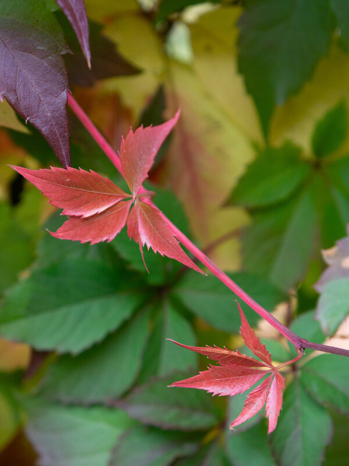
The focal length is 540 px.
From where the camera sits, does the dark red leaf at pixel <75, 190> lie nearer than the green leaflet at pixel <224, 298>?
yes

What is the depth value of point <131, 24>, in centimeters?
Looks like 30.8 cm.

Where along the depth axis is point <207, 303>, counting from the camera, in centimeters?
Somewhere near 25.3 cm.

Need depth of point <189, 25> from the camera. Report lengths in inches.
Somewhere near 12.3 in.

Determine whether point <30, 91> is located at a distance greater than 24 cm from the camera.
no

